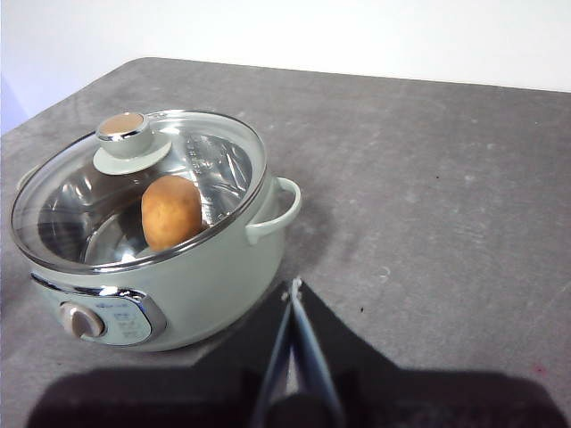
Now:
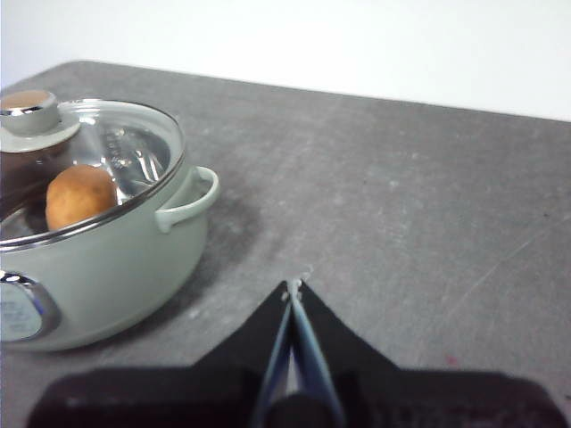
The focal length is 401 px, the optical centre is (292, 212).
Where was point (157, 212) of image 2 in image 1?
[247, 227]
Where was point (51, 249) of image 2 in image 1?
[155, 268]
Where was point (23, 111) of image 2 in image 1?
[123, 137]
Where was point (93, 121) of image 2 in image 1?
[176, 131]
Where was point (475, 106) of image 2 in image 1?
[554, 87]
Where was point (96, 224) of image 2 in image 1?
[195, 243]
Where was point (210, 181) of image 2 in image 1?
[291, 192]
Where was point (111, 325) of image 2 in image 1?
[207, 329]
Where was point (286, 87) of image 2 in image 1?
[348, 75]
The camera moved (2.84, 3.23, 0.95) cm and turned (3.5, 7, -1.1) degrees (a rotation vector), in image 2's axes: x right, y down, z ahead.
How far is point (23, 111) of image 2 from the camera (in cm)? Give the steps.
Same point in image 1: (123, 137)
Lens distortion: small
With the camera's turn undone = (123, 137) rotated by (-3.5, -7, 1.1) degrees = (65, 154)
Shift in y = 154 - 111 = 43 px
Pixels from centre = 154 - 212 = -58 px
Depth = (focal length * move down - pixels from centre * move ahead) / shift = (401 * 3.23 - (-58) * 0.95) / 43 = (1295.23 - (-55.1)) / 43 = 1350.33 / 43 = 31.4 cm
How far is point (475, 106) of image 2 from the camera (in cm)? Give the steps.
Same point in image 1: (554, 87)
Lens distortion: small
With the camera's turn undone = (554, 87) rotated by (-3.5, -7, 1.1) degrees = (487, 125)
Shift in y = 125 - 106 = 19 px
Pixels from centre = 125 - 212 = -87 px
Depth = (focal length * move down - pixels from centre * move ahead) / shift = (401 * 3.23 - (-87) * 0.95) / 19 = (1295.23 - (-82.65)) / 19 = 1377.88 / 19 = 72.5 cm
